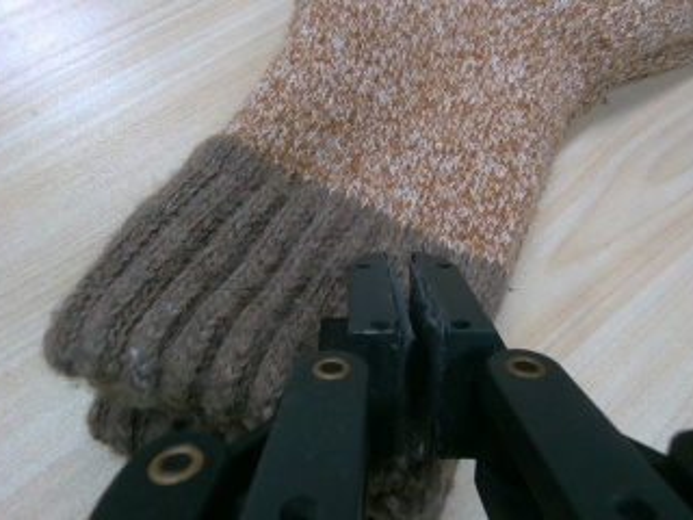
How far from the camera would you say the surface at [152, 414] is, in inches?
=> 3.7
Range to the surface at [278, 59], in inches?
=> 5.5
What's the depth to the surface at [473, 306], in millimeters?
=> 81
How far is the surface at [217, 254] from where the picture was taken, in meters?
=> 0.102
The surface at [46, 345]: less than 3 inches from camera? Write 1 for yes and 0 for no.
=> 0
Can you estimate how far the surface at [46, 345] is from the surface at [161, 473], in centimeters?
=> 5.5
